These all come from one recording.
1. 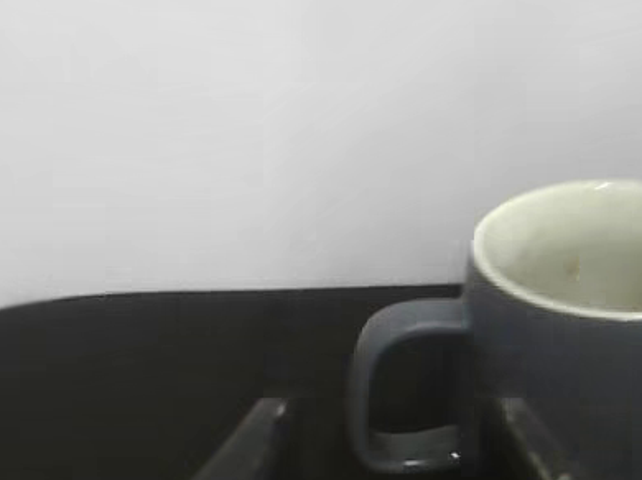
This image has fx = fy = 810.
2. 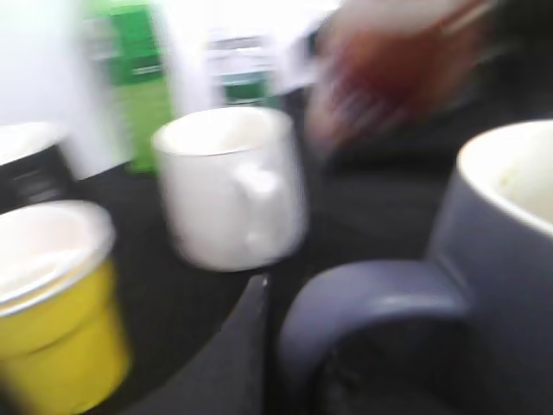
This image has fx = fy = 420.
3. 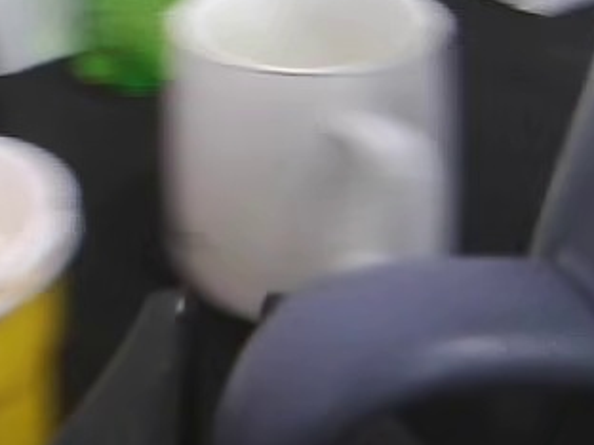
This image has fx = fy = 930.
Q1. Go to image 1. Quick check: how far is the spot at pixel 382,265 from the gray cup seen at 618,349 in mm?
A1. 194

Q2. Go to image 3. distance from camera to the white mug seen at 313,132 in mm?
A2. 257

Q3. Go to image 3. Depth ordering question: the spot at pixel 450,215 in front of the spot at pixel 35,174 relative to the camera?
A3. Nope.

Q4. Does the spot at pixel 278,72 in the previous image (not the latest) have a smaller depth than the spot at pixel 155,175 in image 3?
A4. Nope.

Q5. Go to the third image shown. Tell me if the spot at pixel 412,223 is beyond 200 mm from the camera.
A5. Yep.

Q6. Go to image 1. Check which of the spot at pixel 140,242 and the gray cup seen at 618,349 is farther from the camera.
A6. spot at pixel 140,242

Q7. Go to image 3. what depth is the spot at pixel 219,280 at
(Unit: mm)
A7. 294

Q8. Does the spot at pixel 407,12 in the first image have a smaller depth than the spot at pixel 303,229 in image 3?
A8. Nope.

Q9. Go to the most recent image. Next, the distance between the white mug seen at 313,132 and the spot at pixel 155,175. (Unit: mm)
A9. 130

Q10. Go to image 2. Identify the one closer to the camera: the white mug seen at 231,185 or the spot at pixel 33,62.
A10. white mug seen at 231,185

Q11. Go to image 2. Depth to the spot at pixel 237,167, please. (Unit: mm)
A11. 251

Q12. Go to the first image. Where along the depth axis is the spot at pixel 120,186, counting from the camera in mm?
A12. 370

